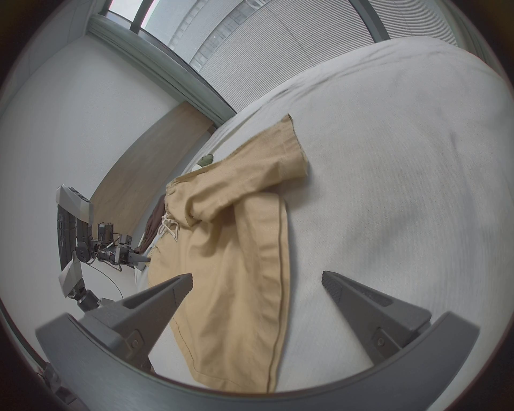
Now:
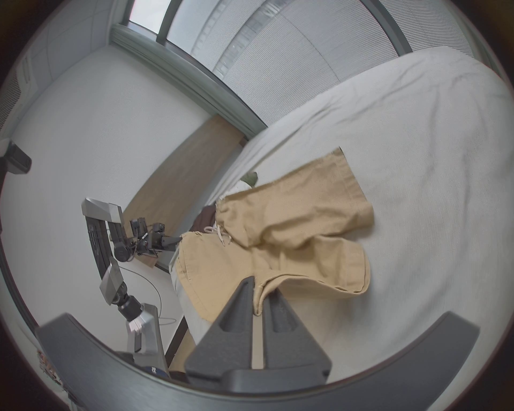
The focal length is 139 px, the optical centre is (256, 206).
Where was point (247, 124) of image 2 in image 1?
[217, 113]
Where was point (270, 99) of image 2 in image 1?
[240, 85]
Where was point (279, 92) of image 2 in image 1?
[249, 78]
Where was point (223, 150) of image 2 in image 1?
[190, 138]
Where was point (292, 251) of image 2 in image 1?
[208, 226]
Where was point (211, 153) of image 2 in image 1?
[176, 141]
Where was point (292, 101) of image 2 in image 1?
[262, 87]
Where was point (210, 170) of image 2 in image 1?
[175, 158]
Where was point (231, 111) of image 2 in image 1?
[199, 98]
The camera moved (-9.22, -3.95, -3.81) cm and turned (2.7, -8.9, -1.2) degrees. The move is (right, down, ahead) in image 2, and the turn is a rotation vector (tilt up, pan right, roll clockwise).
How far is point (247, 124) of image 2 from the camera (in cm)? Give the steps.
In image 1: (217, 113)
Lens distortion: too large to triangulate
Estimated depth: about 128.6 cm
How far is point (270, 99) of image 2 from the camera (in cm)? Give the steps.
In image 1: (240, 85)
Lens distortion: too large to triangulate
Estimated depth: about 108.0 cm
